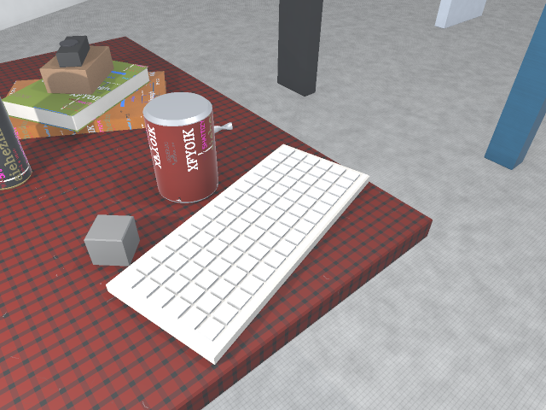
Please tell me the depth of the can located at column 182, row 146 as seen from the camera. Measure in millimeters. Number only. 443
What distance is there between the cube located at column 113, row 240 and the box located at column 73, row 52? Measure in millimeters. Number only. 338
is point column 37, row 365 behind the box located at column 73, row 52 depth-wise No.
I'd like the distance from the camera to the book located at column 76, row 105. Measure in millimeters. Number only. 589
